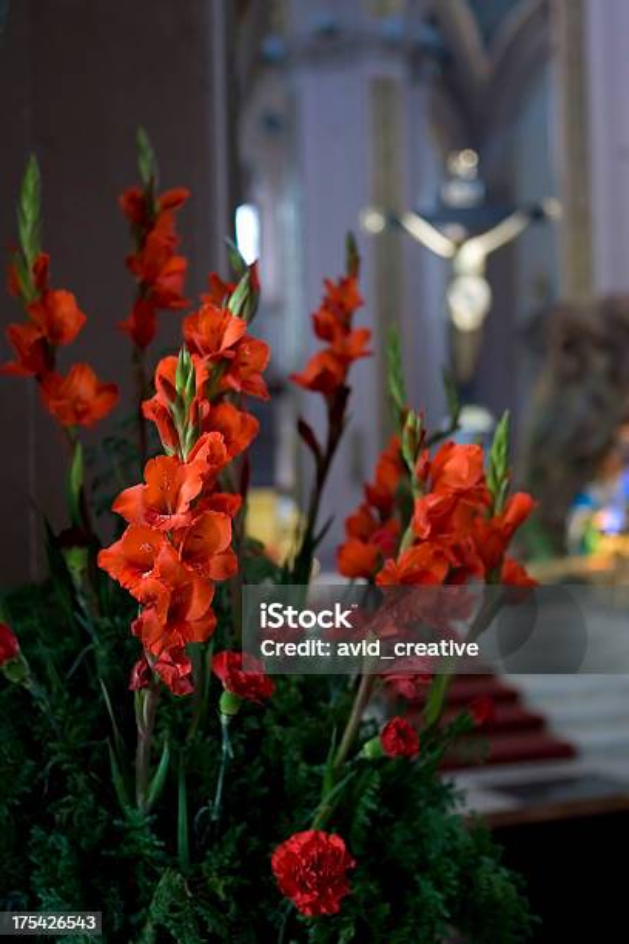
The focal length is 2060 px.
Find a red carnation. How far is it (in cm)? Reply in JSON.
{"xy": [313, 872], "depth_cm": 167.4}
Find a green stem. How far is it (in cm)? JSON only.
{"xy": [145, 742], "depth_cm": 169.0}
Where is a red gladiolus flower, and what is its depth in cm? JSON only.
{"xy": [153, 259], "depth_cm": 197.6}
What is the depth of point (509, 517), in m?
1.815
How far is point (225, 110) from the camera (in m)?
2.561
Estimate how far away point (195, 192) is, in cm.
251.9
